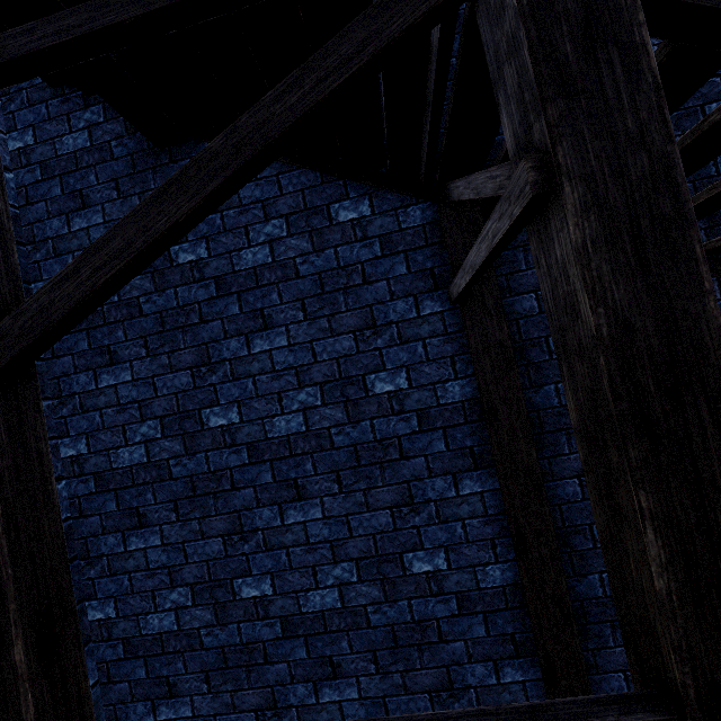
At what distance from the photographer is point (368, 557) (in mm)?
3008

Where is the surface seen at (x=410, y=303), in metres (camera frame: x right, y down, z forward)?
(0.42, -0.48, 3.01)

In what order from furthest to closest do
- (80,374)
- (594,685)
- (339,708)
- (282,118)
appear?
(80,374) → (339,708) → (594,685) → (282,118)

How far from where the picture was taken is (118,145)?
3357mm

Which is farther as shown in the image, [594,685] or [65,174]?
[65,174]

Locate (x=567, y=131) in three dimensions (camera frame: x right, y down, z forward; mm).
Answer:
(595, -660, 1038)

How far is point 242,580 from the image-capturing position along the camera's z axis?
3131mm

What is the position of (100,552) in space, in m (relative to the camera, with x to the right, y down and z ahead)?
(-2.37, 1.75, 3.29)

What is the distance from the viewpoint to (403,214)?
3.03 meters

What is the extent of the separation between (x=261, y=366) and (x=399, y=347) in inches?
47.4

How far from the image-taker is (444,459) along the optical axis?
295 centimetres

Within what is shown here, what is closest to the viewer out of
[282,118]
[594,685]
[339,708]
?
[282,118]

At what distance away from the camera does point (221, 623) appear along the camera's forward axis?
10.3 feet

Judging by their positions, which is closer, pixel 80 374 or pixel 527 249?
pixel 527 249

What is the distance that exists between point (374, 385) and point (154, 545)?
2447 mm

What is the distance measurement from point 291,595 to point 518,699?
6.47 ft

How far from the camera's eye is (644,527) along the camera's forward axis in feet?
3.29

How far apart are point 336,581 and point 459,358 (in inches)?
84.0

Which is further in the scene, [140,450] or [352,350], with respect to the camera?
[140,450]

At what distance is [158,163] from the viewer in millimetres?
3307

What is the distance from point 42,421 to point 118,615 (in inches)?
115

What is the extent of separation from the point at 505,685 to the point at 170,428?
3.49 m

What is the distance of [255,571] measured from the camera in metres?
3.12
